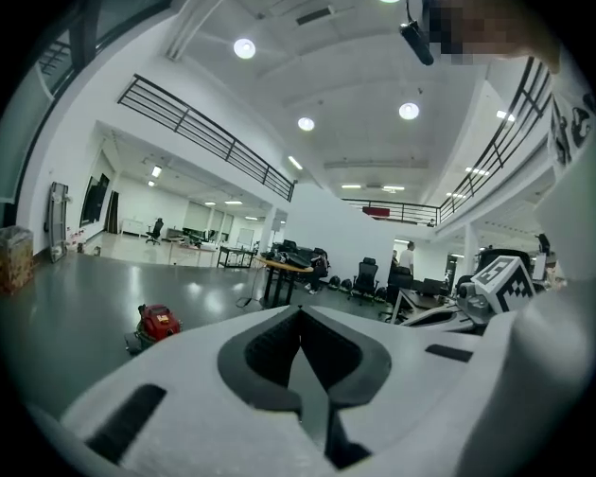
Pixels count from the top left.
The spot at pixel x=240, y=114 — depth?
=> 11.2ft
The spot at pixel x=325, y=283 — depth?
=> 14.8ft
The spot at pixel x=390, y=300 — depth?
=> 7.9ft
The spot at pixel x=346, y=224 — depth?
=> 15.0ft
